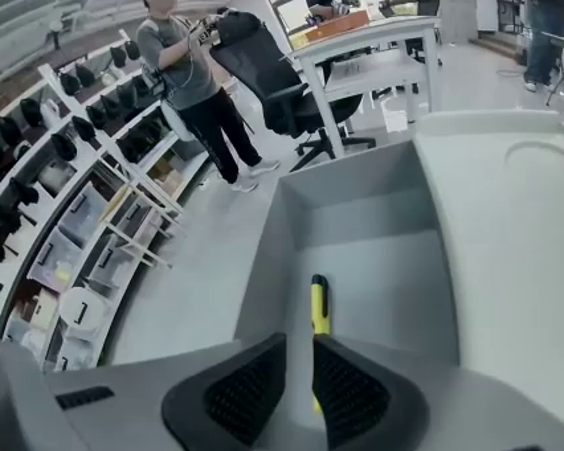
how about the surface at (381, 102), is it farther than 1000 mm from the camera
Yes
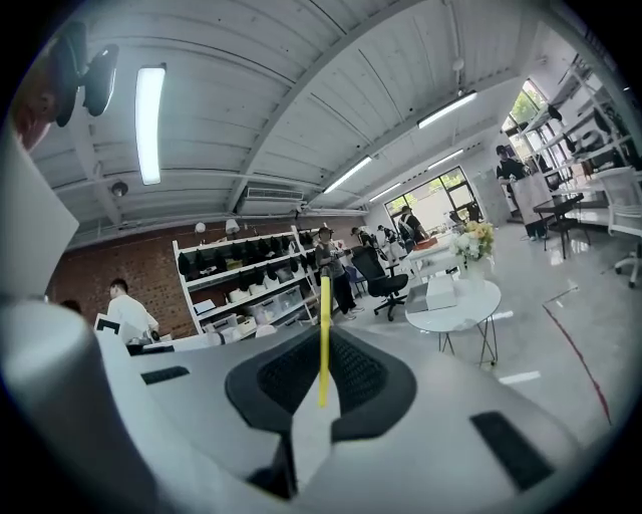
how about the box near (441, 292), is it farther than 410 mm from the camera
Yes
